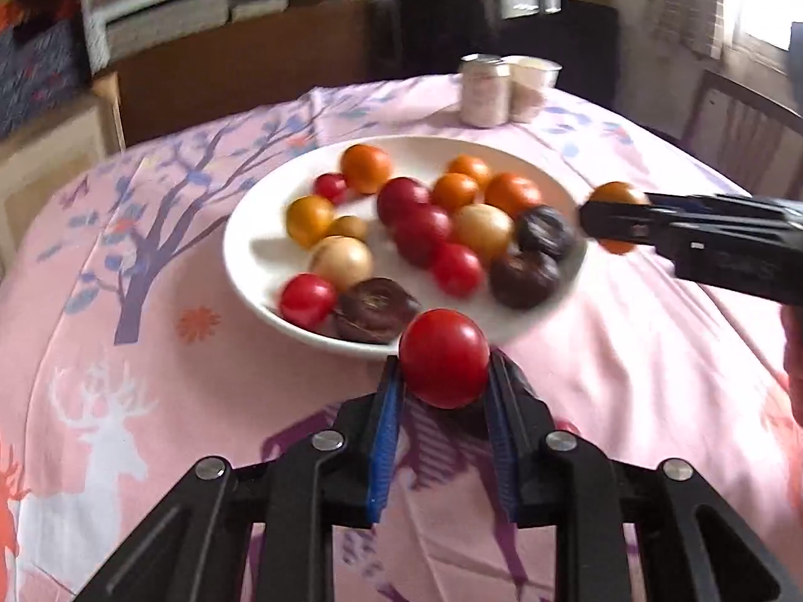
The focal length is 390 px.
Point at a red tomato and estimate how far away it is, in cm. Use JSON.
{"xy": [443, 356], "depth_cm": 10.8}
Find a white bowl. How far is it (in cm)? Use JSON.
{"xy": [246, 261], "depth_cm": 23.0}
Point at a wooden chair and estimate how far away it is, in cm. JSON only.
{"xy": [744, 123], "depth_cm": 67.3}
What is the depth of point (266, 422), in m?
0.177
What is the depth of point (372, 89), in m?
0.585
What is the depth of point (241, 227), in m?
0.247
